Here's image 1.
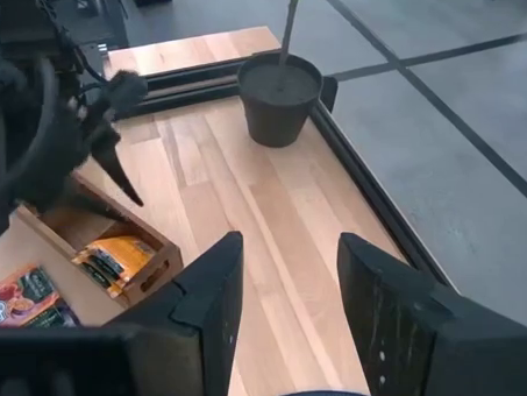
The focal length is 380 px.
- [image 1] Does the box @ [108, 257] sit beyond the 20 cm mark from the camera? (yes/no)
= yes
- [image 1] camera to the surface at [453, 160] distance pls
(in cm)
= 163.9
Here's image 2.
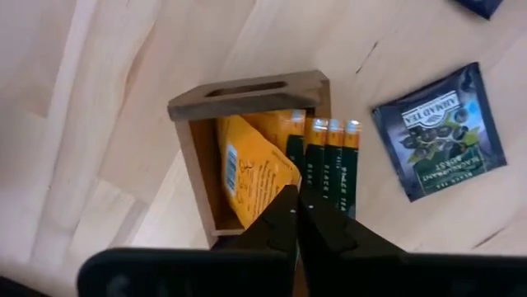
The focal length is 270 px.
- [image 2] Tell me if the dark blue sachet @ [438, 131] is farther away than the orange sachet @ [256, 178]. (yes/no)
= yes
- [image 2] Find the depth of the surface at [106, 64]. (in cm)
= 17.2
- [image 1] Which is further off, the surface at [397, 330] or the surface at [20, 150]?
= surface at [20, 150]
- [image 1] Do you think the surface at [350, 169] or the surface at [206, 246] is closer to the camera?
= surface at [206, 246]
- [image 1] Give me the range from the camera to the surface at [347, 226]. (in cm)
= 50.1
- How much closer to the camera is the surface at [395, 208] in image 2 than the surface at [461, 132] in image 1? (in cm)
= 155.5
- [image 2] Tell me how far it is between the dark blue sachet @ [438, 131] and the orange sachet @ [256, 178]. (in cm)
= 13.0
